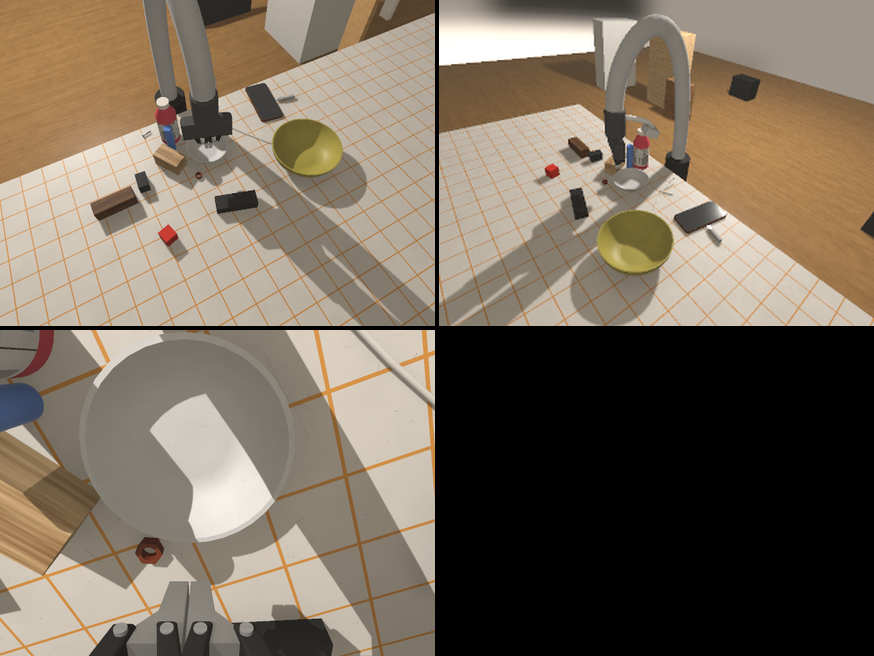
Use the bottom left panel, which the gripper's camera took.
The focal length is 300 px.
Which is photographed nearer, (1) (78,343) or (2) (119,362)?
(2) (119,362)

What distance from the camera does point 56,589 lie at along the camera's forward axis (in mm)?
225

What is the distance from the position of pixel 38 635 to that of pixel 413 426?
1.019 ft

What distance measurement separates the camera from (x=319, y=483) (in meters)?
0.196

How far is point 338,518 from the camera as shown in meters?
0.207

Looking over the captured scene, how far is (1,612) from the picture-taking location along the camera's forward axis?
0.232 m

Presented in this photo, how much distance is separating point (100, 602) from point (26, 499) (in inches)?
4.51

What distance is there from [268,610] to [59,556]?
16.1 centimetres

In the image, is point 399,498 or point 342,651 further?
point 342,651

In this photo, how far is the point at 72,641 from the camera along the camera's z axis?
0.807 feet

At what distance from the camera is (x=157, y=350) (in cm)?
14.1

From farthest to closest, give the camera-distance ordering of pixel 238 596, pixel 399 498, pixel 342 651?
pixel 342 651 → pixel 238 596 → pixel 399 498

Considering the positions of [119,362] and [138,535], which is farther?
[138,535]

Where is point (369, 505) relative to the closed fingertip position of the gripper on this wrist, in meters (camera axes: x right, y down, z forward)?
(0.114, -0.033, 0.078)

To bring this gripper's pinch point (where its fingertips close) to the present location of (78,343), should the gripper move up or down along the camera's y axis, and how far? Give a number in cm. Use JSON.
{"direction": "up", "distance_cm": 12.0}

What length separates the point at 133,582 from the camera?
8.82 inches

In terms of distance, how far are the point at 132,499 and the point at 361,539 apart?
15.9 centimetres

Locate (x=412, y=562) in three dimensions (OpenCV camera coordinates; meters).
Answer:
(0.144, 0.052, 0.224)

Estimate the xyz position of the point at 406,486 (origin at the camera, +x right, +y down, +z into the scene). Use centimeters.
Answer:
(12.4, -0.4, 19.9)

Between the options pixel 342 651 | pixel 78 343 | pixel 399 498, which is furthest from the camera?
pixel 342 651

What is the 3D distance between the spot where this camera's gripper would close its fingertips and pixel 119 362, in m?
0.107

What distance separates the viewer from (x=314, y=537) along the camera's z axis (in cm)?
21.3

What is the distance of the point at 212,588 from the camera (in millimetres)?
229

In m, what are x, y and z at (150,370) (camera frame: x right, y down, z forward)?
(-0.034, -0.062, 0.153)

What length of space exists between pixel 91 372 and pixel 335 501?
0.168m

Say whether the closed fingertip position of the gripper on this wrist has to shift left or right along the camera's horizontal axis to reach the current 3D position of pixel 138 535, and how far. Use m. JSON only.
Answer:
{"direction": "left", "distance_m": 0.043}

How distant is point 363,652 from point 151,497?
0.746 ft
